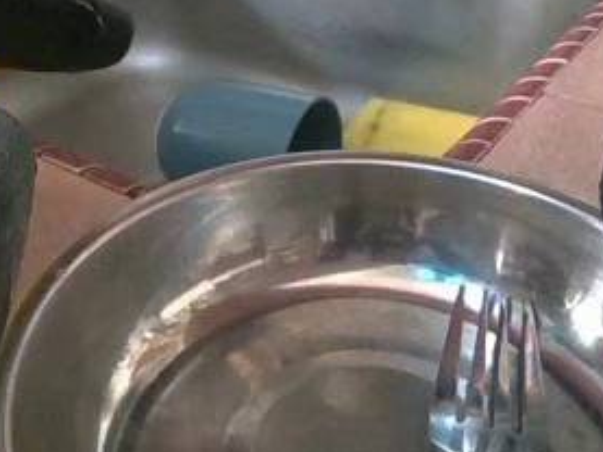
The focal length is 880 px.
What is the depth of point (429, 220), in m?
0.216
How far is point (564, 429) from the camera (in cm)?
17.6
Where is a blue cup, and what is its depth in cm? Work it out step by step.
Position in the image: (218, 122)
Opposite edges: (158, 136), (334, 104)
Apparent size = sqrt((334 - 158)^2 + (136 - 104)^2) = 179 px
Physical size: about 10.3 cm
Distance from the camera = focal length * physical size / apparent size = 880 * 10.3 / 179 = 50.6 cm
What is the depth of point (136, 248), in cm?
20.0
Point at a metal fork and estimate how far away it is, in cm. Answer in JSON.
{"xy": [484, 411], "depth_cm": 18.1}
